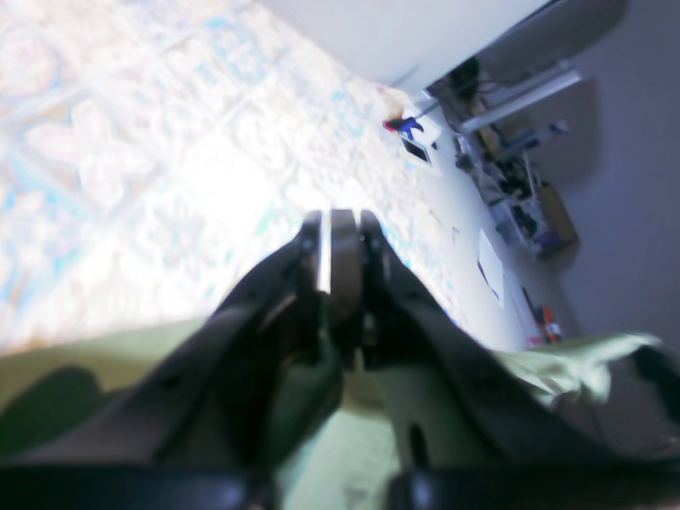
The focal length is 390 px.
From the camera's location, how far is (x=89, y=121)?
297 millimetres

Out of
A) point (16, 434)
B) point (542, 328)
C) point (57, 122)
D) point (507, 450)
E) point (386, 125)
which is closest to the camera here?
point (507, 450)

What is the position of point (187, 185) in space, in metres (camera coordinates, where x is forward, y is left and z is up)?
(0.346, 0.137, 0.062)

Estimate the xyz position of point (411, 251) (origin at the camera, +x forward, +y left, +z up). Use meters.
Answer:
(0.651, -0.121, 0.006)

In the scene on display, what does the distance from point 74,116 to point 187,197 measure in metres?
0.099

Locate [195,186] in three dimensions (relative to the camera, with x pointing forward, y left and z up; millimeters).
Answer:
(354, 133, 63)

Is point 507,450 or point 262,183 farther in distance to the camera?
point 262,183

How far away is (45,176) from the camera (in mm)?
259

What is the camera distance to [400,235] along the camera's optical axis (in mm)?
642

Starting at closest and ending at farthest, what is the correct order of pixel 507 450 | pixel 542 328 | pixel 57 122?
pixel 507 450, pixel 57 122, pixel 542 328

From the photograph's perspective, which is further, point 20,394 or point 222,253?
point 222,253

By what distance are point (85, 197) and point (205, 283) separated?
0.106 meters

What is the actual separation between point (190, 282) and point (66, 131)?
14.1cm

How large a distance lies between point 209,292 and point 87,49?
0.748 feet

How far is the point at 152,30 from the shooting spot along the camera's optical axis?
0.387 metres

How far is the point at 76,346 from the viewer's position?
9.27 inches

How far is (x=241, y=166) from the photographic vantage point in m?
0.411

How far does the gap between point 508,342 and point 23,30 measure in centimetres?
93.3

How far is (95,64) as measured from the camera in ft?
1.052

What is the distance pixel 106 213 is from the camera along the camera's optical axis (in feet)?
0.924

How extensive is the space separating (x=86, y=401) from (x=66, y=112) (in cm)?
21.0

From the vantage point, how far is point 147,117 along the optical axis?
0.340m

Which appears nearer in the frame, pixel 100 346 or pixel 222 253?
pixel 100 346
